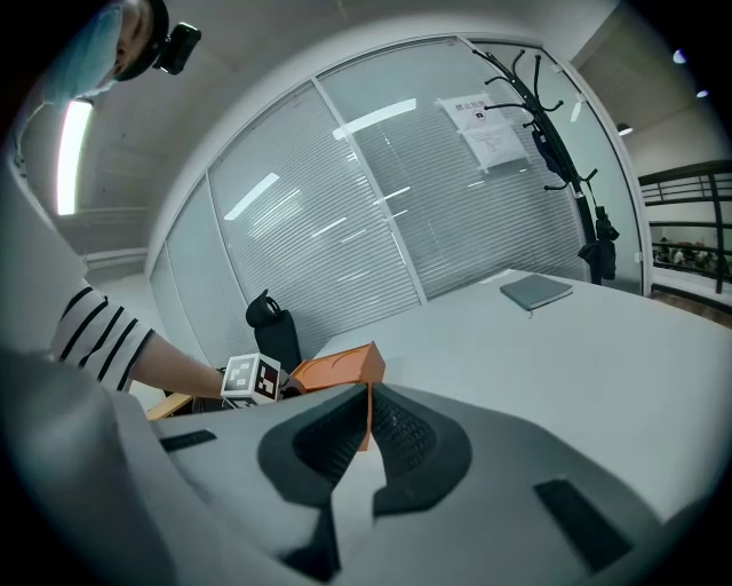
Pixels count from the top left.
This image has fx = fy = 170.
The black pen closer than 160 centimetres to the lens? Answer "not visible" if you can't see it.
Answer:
not visible
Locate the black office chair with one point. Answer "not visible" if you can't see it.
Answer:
x=271, y=325
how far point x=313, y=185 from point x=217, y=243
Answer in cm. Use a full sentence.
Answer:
The real-world distance between point x=313, y=185 and point x=217, y=243 is approximately 88.8 centimetres.
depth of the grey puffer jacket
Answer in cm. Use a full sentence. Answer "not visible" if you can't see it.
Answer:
not visible
